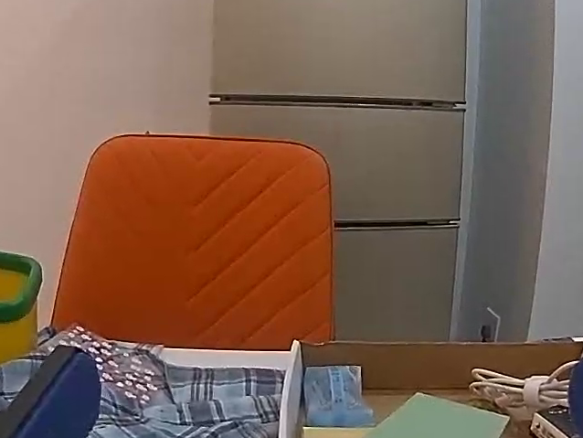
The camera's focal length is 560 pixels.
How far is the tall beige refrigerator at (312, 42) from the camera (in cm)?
112.4
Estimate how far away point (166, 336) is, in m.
0.683
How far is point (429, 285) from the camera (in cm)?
117.0
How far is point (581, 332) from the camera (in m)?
1.342
